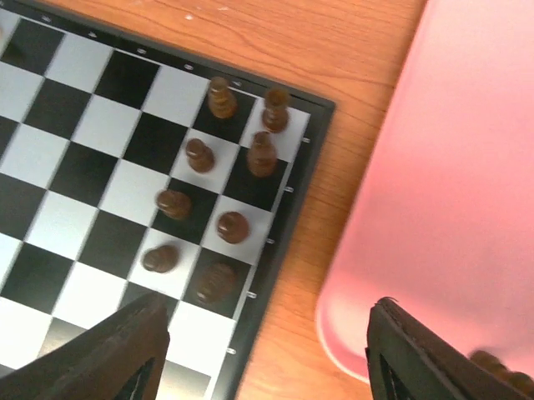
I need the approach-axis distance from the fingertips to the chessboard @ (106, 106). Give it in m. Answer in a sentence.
The axial distance from the jaws to the chessboard @ (106, 106) is 0.128 m.
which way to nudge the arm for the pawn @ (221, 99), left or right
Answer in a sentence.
For alignment with the pawn @ (221, 99), the direction of travel is left.
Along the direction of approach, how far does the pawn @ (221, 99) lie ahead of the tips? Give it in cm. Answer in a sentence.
For the fingertips to be even with the pawn @ (221, 99), the arm must advance 11.2 cm.
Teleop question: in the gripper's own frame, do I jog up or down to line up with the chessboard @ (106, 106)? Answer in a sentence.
To aim directly at the chessboard @ (106, 106), the end effector must shift, in its own frame, up.
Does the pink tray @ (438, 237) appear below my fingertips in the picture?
No.
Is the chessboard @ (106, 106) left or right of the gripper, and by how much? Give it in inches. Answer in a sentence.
The lateral shift required before the jaws line up with the chessboard @ (106, 106) is 4.0 in to the left.
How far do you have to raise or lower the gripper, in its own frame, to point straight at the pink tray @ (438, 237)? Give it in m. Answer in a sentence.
In the tool frame, the vertical correction needed to align with the pink tray @ (438, 237) is 0.038 m down.
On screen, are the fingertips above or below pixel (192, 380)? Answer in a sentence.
In the camera image, the fingertips are above pixel (192, 380).
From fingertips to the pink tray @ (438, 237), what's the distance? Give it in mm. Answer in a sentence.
From the end effector fingertips to the pink tray @ (438, 237) it is 151 mm.
